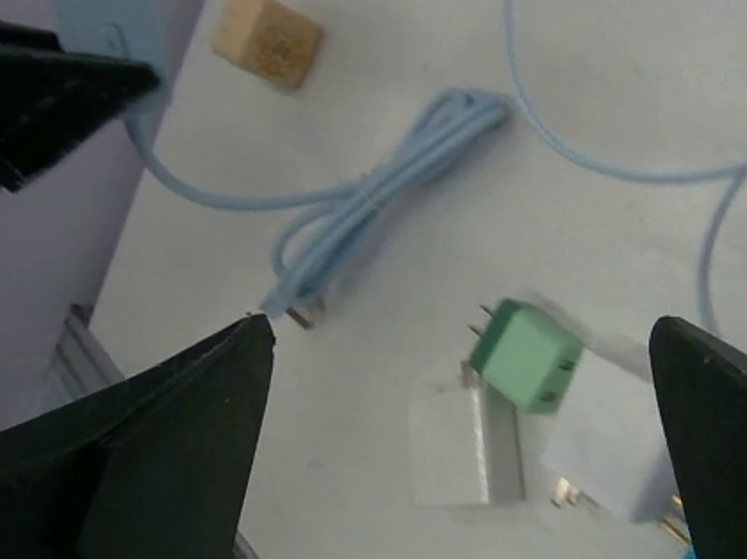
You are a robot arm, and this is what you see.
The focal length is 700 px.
**Question:** Would the small tan block at (x=264, y=38) need a longer hook than the plug at (x=526, y=355) to pull it in to the camera?
**Answer:** Yes.

**Question:** If a ripple spread out evenly in all directions from the camera, which object would it pass first, the small tan block at (x=264, y=38) or the plug at (x=526, y=355)?
**Answer:** The plug.

**Question:** Suppose a light puff of air blows the plug at (x=526, y=355) slightly toward the camera's right. Do the plug at (x=526, y=355) and the small tan block at (x=264, y=38) end up closer together or further apart?
**Answer:** Further apart.

**Question:** Trimming the picture strip by strip from its bottom, does the small tan block at (x=264, y=38) survive longer than the plug at (x=526, y=355)?
**Answer:** Yes.

**Question:** If the plug at (x=526, y=355) is struck on the side facing away from the small tan block at (x=264, y=38), which way does it get knocked from the camera's view, right or left?
**Answer:** Left.

